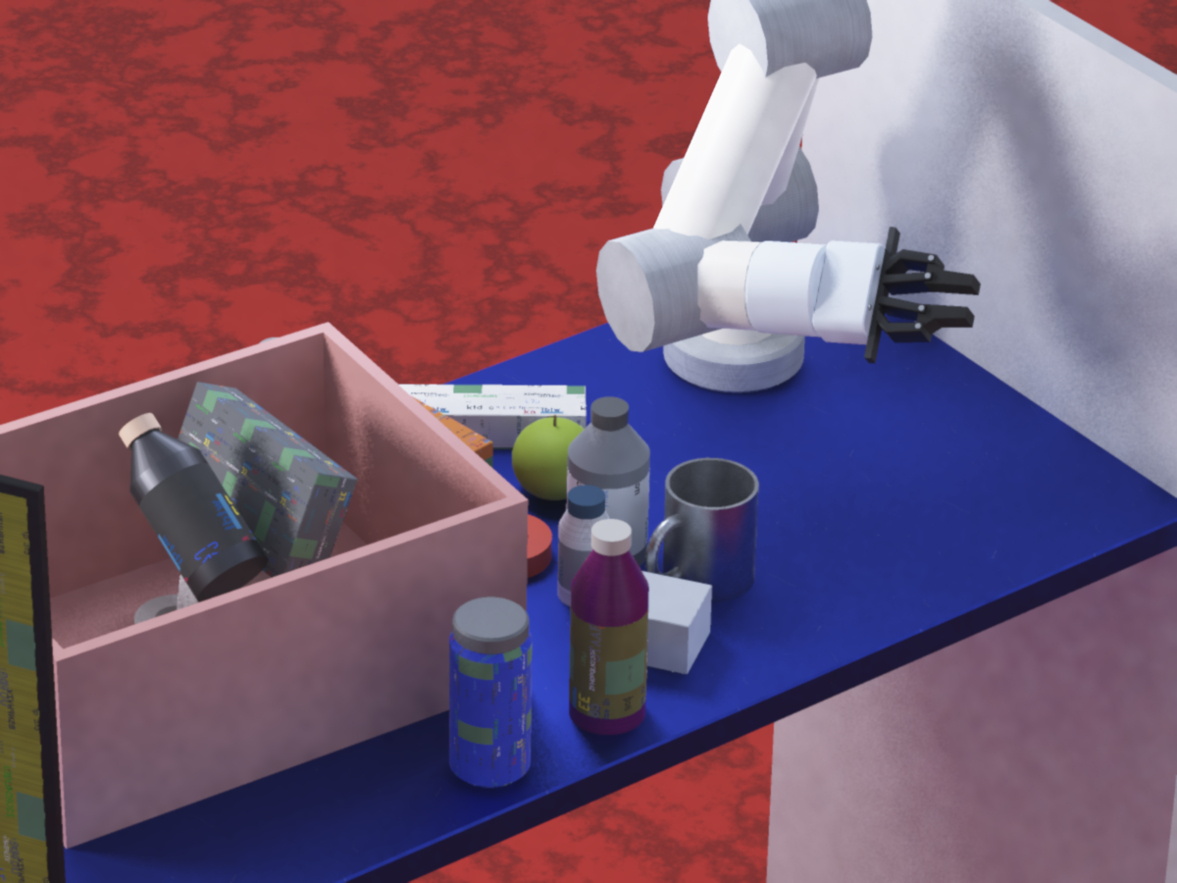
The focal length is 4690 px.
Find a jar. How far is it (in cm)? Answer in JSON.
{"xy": [489, 692], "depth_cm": 347.6}
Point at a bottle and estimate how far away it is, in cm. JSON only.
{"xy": [190, 511], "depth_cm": 352.3}
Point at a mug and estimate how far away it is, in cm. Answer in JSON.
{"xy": [708, 527], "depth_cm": 370.0}
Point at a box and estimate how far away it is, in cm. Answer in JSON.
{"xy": [270, 477], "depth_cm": 357.4}
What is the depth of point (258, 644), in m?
3.469
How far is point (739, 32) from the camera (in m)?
3.783
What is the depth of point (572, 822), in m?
4.704
